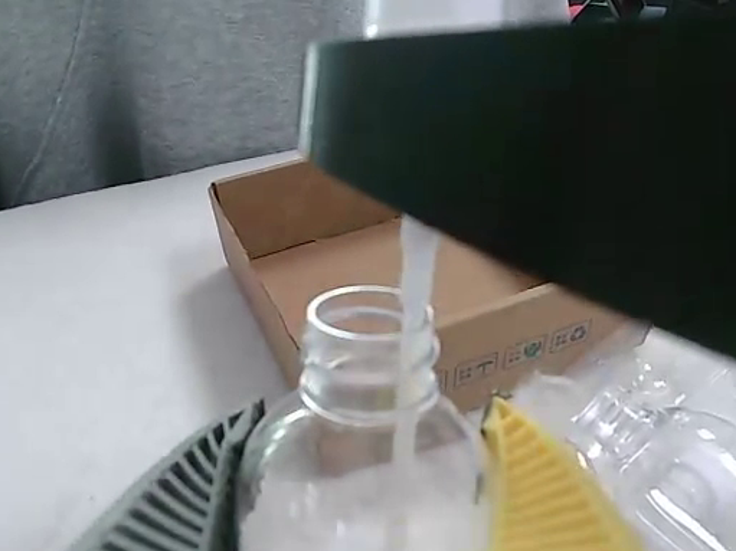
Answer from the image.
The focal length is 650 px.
the point at (154, 497) z-depth - 0.087 meters
the point at (36, 110) observed depth - 0.438 meters
distance from the point at (36, 110) to the point at (179, 367) - 0.254 meters
farther from lens, the point at (179, 367) or the point at (16, 5) - the point at (16, 5)
nearer item, the point at (182, 507) vs the point at (169, 6) - the point at (182, 507)
